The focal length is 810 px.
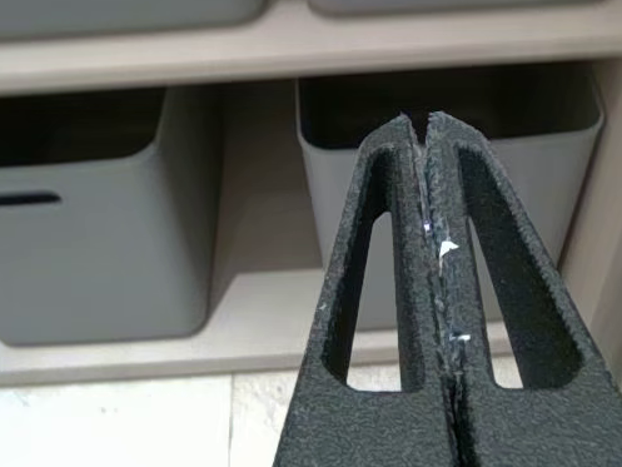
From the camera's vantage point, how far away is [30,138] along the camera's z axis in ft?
2.859

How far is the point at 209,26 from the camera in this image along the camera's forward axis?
580mm

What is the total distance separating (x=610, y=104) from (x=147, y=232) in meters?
0.414

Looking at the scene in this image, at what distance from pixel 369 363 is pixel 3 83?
51.0cm

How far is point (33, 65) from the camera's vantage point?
1.896 ft

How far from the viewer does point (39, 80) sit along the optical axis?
580mm

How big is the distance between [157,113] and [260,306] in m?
0.243

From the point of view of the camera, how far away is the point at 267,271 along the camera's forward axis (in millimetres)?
950

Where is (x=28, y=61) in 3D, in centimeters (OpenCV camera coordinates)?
(-20.2, -12.3, 57.9)

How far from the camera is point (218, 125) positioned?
39.94 inches

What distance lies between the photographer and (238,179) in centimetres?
103.5

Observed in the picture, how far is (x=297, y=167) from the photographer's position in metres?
1.039

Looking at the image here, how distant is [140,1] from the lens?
0.558 meters

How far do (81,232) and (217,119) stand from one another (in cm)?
33.1

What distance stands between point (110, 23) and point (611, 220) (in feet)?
1.406

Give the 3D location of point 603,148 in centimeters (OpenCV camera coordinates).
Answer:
(24.6, -7.3, 67.0)

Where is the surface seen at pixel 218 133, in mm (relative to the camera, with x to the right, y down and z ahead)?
(-116, -127, 1012)

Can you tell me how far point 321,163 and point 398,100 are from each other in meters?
0.250
